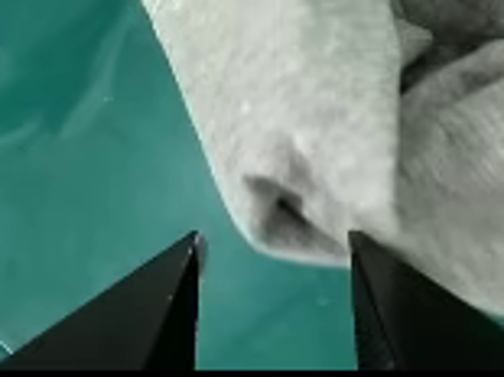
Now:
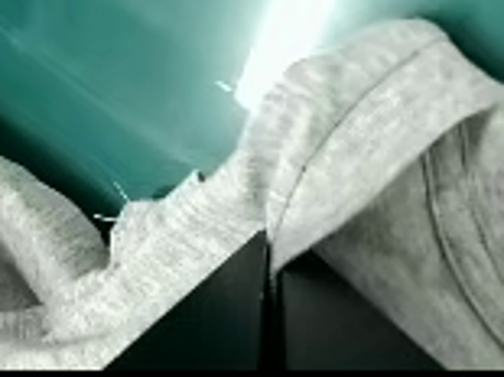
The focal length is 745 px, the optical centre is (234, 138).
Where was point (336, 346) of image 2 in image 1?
on the gripper
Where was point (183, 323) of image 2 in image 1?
on the gripper
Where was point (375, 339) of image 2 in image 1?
on the gripper
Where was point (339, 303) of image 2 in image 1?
on the gripper
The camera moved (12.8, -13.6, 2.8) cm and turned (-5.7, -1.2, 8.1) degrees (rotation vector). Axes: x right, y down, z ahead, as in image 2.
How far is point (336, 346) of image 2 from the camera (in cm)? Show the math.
Same point in image 1: it moves with the camera, so can't triangulate
Depth by eye: about 11.1 cm
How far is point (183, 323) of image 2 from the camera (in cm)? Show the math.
Same point in image 1: it moves with the camera, so can't triangulate
Depth by eye: about 11.9 cm
